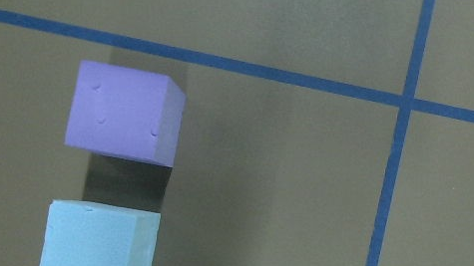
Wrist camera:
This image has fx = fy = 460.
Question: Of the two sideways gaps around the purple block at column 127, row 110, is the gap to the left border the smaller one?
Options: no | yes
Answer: yes

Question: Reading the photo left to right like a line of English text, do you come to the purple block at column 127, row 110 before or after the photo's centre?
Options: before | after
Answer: before

